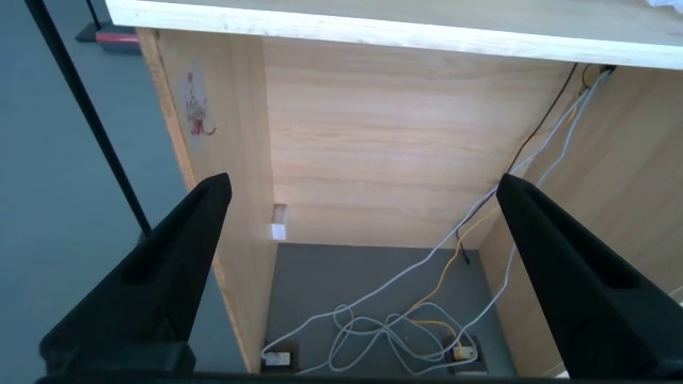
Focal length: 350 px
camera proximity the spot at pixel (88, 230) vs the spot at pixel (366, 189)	spot at pixel (366, 189)
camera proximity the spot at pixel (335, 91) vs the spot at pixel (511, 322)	spot at pixel (335, 91)
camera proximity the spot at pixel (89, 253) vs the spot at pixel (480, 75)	spot at pixel (480, 75)
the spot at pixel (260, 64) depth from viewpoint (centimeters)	73
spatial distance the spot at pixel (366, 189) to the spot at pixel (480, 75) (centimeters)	42
